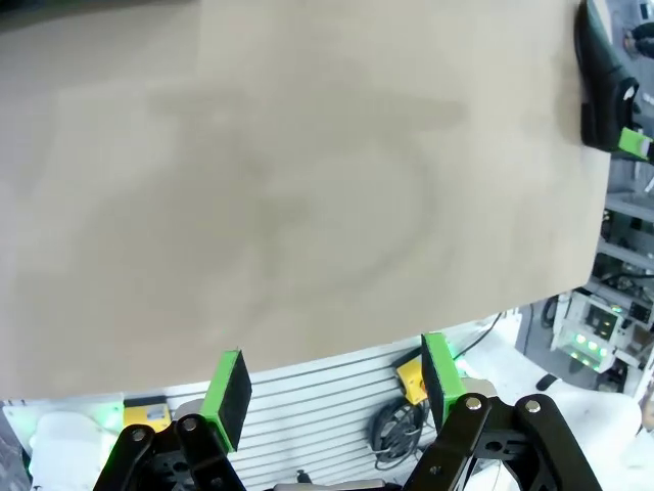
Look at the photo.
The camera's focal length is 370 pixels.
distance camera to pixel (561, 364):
2411 mm
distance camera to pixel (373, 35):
344 mm
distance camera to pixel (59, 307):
303 mm
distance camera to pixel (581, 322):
2091 mm
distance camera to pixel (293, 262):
388 mm
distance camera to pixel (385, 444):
703 mm
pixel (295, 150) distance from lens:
354 mm
